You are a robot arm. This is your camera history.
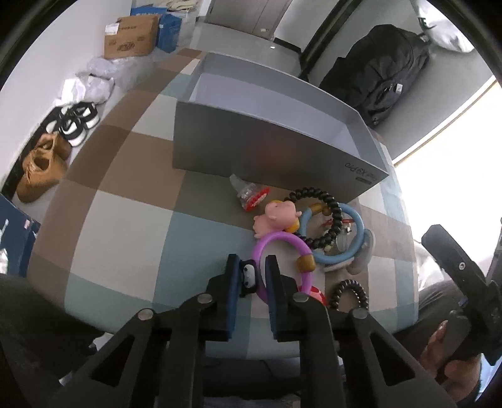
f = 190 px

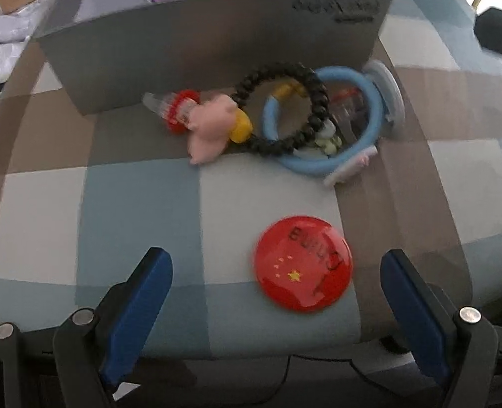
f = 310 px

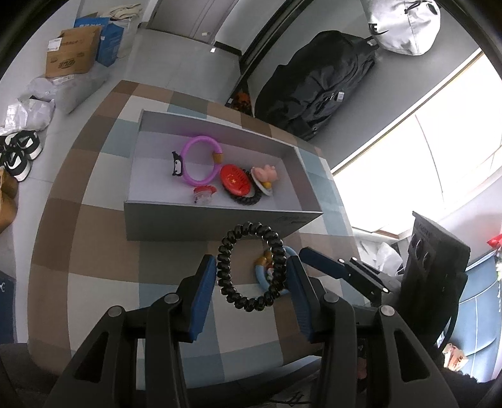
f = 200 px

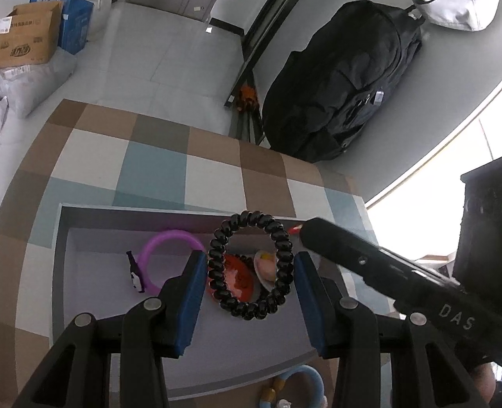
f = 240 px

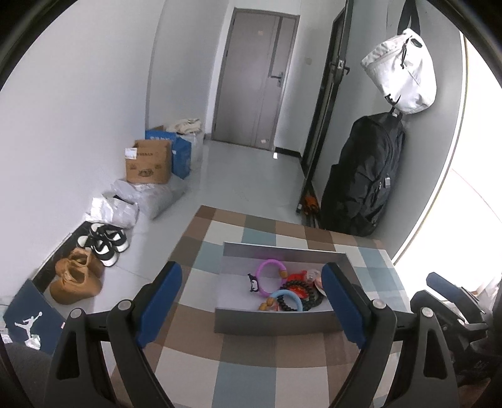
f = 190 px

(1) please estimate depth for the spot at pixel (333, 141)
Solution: 113.5 cm.
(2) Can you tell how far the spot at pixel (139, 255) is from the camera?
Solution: 73.5 cm.
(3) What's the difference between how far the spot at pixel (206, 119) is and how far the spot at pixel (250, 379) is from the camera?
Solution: 211.0 cm.
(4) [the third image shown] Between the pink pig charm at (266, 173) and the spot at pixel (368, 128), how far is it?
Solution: 38.0 cm.
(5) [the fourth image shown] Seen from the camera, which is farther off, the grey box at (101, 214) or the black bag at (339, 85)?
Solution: The black bag.
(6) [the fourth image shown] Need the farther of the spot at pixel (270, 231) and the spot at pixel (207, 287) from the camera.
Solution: The spot at pixel (207, 287).
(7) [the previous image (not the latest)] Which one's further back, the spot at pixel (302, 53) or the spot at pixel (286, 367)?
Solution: The spot at pixel (302, 53).
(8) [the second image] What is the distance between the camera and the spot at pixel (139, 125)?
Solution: 15.5 cm.
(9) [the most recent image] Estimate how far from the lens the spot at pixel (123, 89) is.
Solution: 70.8 cm.
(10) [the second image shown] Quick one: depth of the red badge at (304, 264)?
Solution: 12.2 cm.
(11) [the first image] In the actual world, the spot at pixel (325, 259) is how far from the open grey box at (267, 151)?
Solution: 9.2 cm.
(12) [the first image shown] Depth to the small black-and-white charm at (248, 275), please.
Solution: 10.9 cm.
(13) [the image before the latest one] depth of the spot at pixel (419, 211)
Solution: 53.2 cm.
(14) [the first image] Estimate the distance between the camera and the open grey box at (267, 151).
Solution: 12.4 cm.
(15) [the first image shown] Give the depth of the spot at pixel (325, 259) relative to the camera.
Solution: 14.1 cm.
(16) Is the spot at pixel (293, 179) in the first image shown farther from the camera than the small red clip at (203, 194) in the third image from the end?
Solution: No.
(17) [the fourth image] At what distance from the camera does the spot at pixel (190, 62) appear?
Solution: 118.4 cm.
